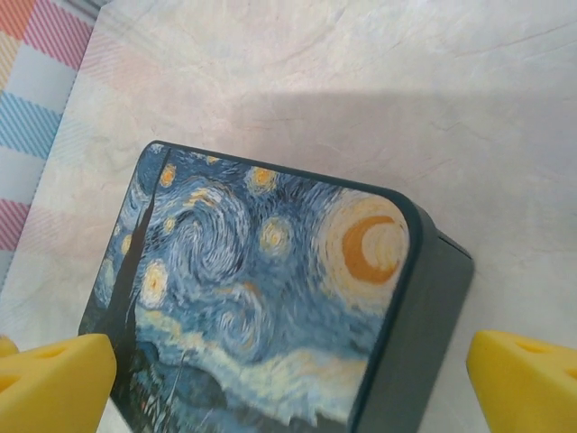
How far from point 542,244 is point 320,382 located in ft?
0.347

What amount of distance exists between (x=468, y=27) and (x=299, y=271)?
0.519 ft

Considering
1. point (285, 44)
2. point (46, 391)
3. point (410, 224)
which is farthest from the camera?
point (285, 44)

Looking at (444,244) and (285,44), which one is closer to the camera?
(444,244)

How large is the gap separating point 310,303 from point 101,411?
2.48 inches

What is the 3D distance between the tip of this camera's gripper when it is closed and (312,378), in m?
0.019

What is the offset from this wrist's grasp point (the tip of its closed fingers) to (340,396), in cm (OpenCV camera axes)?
(1.4, 1.5, 0.5)

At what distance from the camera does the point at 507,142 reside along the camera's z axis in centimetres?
15.6

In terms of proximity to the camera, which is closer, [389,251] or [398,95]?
[389,251]

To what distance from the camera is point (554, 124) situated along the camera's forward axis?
0.479ft

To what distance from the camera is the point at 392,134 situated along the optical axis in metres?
0.192

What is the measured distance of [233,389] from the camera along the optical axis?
12.3 centimetres

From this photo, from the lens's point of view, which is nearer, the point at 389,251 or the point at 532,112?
the point at 389,251

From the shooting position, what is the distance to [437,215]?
0.549 ft

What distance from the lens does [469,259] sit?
147 mm

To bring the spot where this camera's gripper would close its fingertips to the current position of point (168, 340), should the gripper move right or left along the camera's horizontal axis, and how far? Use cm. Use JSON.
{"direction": "left", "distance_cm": 5.2}

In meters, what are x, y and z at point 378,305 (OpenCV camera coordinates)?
(0.026, 0.024, 0.097)

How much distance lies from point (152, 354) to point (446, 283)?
12.6cm

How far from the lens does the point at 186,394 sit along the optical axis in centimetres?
13.7

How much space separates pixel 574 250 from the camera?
0.435 ft

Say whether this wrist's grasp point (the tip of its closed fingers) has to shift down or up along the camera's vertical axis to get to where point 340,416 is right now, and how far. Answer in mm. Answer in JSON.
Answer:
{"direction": "down", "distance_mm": 20}

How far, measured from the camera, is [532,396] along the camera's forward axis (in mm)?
71

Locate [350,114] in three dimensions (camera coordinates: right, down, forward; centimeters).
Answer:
(4.0, -6.3, 21.4)

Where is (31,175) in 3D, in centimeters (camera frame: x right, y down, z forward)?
(-45.7, -7.6, 63.3)

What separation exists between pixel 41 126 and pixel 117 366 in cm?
62.5

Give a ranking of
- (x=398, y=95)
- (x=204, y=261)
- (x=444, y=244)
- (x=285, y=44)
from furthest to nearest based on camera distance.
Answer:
(x=285, y=44)
(x=398, y=95)
(x=204, y=261)
(x=444, y=244)

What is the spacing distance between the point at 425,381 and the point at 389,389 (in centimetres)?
4.2
